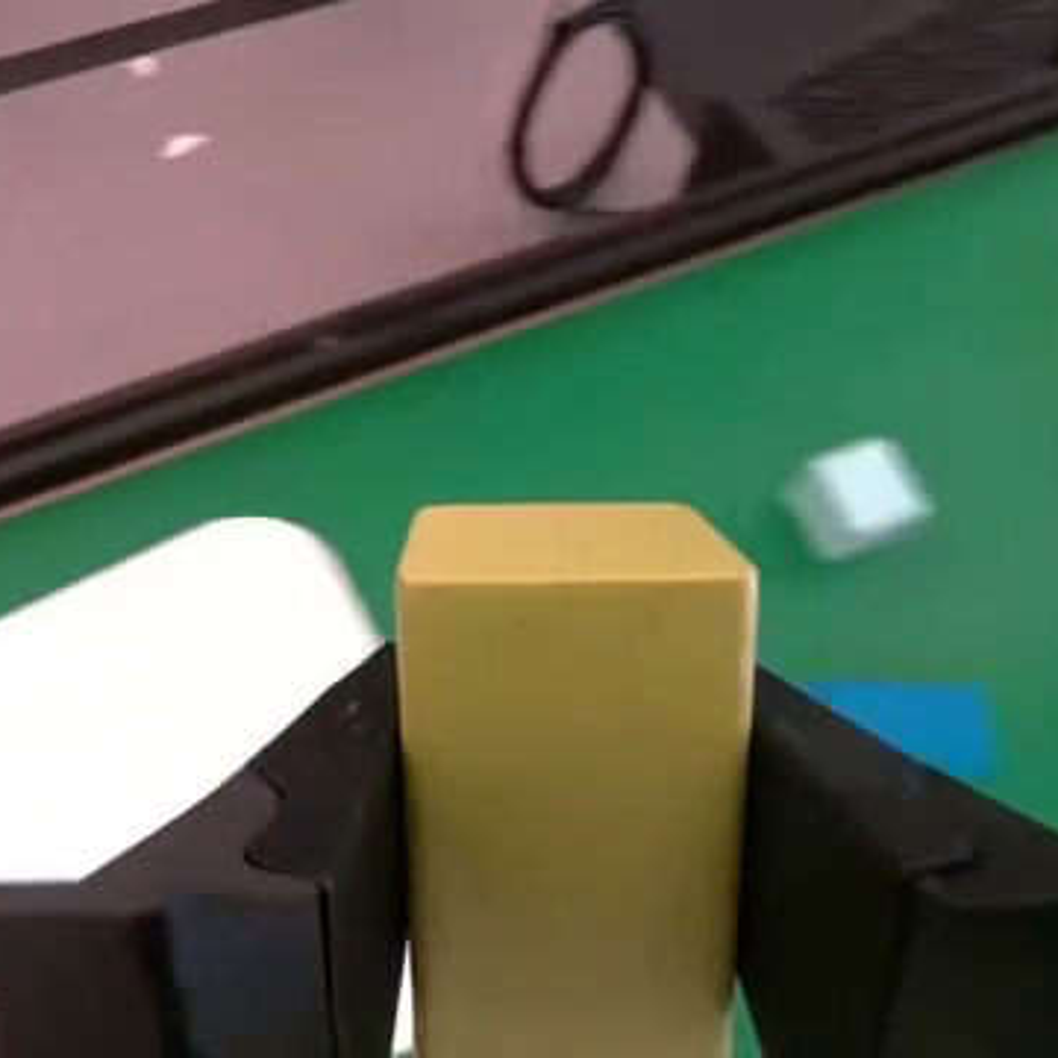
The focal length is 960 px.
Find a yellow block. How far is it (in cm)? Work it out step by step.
Location: (577, 606)
Edge pixels: (407, 781), (745, 781)
Span in the image = 745 - 407 = 338 px
Actual span ~ 2.8 cm
Distance from the camera = focal length * actual span / span in the image = 960 * 2.8 / 338 = 8.0 cm
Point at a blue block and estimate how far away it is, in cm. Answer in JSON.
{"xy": [930, 718], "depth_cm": 31.5}
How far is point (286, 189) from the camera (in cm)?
142.7
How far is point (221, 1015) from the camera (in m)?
0.043
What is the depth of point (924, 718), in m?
0.315
